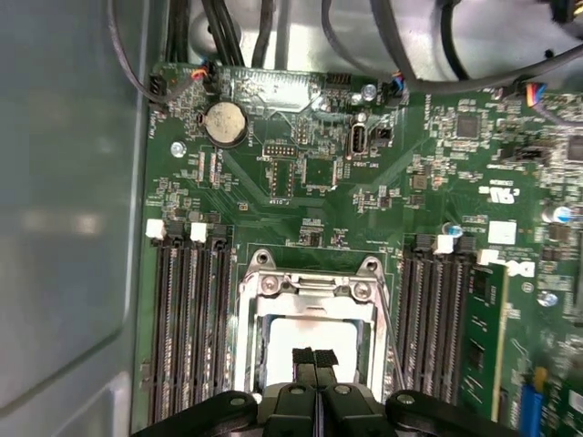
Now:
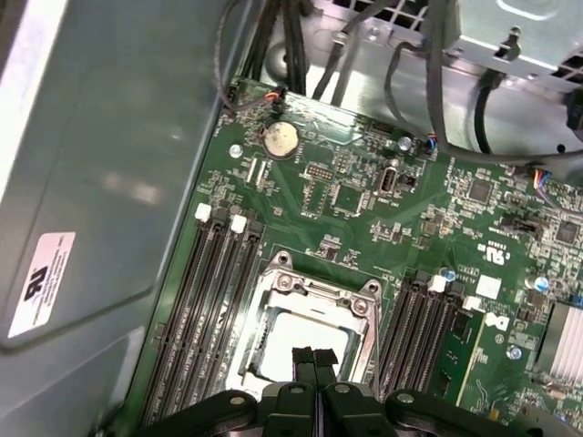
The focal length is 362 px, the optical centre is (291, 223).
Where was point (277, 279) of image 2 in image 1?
[260, 283]
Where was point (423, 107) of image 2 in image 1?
[379, 46]
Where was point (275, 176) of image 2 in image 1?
[230, 166]
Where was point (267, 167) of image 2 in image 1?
[218, 159]
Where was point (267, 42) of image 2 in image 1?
[186, 16]
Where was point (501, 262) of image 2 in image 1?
[510, 201]
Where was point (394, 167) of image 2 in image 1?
[362, 123]
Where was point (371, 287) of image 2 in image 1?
[369, 265]
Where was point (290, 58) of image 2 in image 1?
[215, 27]
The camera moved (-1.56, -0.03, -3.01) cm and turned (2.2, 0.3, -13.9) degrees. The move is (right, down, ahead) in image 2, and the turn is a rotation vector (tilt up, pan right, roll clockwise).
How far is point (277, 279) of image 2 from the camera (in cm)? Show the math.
In image 1: (260, 283)
Lens distortion: small
With the camera's turn undone = (260, 283) rotated by (-2.2, -0.3, 13.9) degrees = (243, 288)
Parallax in x = 243 − 277 = -34 px
Pixels from centre = 243 − 291 = -48 px
Depth = (focal length × move right − pixels from centre × move ahead) / parallax = (362 × (-1.56) − (-48) × (-3.01)) / (-34) = (-564.72 − 144.48) / (-34) = -709.2 / (-34) = 20.9 cm
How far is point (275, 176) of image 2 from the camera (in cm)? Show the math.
In image 1: (230, 166)
Lens distortion: small
With the camera's turn undone = (230, 166) rotated by (-2.2, -0.3, 13.9) degrees = (242, 167)
Parallax in x = 242 − 275 = -33 px
Pixels from centre = 242 − 291 = -49 px
Depth = (focal length × move right − pixels from centre × move ahead) / parallax = (362 × (-1.56) − (-49) × (-3.01)) / (-33) = (-564.72 − 147.49) / (-33) = -712.21 / (-33) = 21.6 cm
